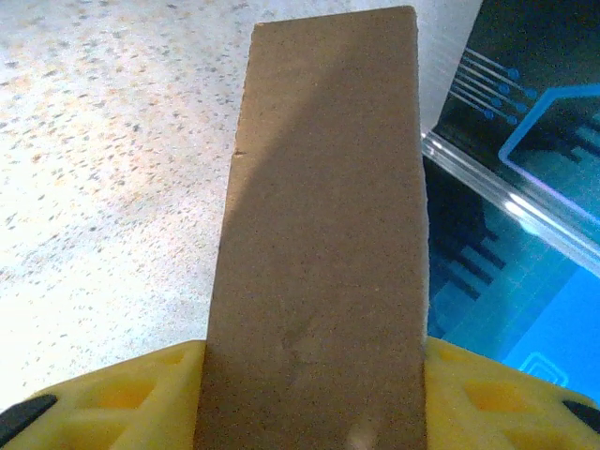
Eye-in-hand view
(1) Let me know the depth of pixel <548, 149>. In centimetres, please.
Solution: around 62.3 cm
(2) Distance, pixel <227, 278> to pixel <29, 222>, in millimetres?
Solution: around 165 mm
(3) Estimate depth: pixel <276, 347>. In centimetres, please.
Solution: around 8.1 cm
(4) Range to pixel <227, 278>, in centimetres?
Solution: around 8.9 cm
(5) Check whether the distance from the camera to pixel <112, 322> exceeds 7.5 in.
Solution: yes
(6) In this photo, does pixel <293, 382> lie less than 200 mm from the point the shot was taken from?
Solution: yes
